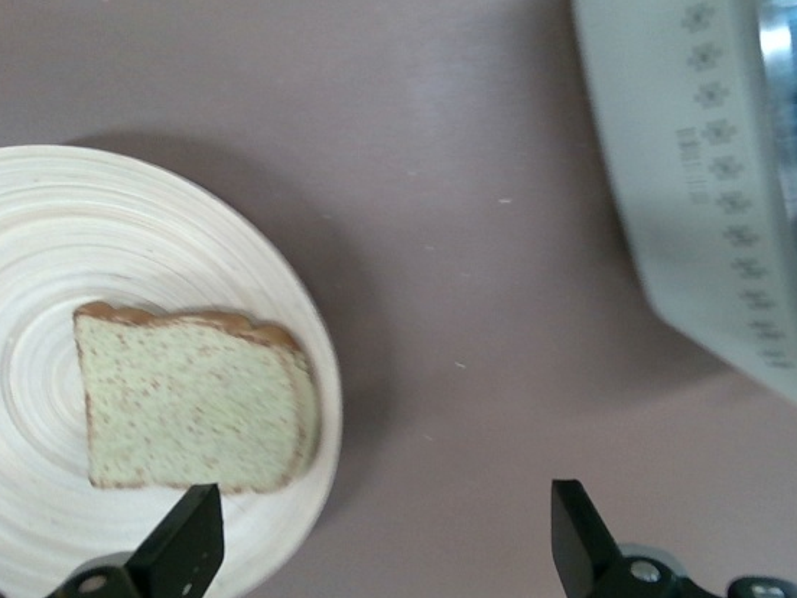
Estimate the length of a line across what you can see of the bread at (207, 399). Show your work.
Real size ≈ 14.3 cm
Edges: (86, 394), (317, 404)
Size in pixels = √((317 - 86)² + (404 - 394)²) = 231 px
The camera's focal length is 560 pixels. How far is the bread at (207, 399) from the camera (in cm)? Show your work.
Distance from the camera = focal length · real size / size in pixels = 560 · 14.3 / 231 = 34.7 cm
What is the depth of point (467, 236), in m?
0.345
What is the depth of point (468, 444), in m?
0.377
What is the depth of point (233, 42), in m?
0.318
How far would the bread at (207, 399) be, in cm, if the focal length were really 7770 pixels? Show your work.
Distance from the camera = focal length · real size / size in pixels = 7770 · 14.3 / 231 = 481.0 cm
